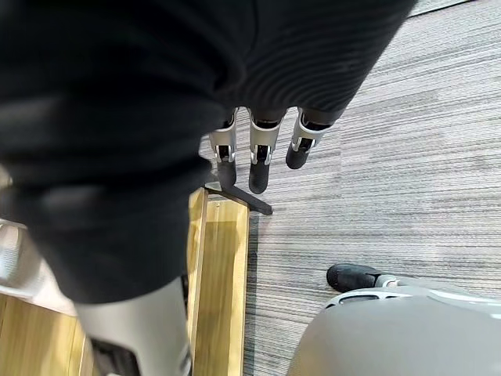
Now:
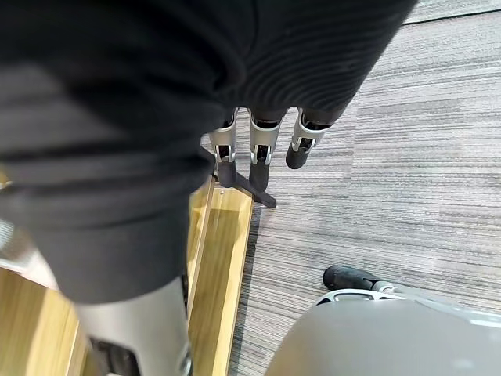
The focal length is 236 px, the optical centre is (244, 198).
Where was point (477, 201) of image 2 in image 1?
[467, 185]
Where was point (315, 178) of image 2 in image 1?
[307, 181]
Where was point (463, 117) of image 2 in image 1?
[441, 106]
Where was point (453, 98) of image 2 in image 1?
[429, 89]
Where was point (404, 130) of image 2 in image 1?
[386, 125]
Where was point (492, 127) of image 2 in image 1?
[471, 112]
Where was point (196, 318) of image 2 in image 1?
[204, 334]
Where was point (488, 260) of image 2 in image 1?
[486, 241]
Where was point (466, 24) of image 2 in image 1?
[432, 19]
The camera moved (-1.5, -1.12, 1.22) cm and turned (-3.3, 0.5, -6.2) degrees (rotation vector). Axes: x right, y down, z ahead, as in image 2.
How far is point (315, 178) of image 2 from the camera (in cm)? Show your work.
In image 1: (307, 181)
Lens distortion: small
With the camera's turn undone = (307, 181) rotated by (3.3, -0.5, 6.2) degrees = (307, 174)
Shift in x = 307 - 315 = -8 px, too small to triangulate
Depth ≈ 58.9 cm
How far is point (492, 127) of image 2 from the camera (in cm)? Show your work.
In image 1: (471, 112)
Lens distortion: too large to triangulate
Depth ≈ 45.2 cm
